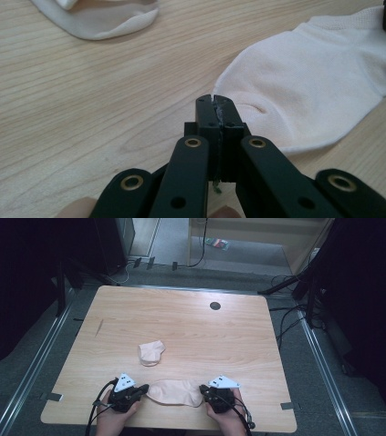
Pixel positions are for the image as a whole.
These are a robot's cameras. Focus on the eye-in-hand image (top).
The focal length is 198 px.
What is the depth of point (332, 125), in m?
0.122
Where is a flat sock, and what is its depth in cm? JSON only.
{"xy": [310, 86], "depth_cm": 13.2}
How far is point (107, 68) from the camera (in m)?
0.124
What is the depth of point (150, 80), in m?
0.126
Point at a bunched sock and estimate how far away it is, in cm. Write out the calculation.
Pixel: (97, 18)
Endpoints: (50, 19), (153, 19)
Size in pixels = 153 - 50 = 103 px
Actual size ≈ 6.9 cm
Distance = focal length · actual size / size in pixels = 198 · 6.9 / 103 = 13.3 cm
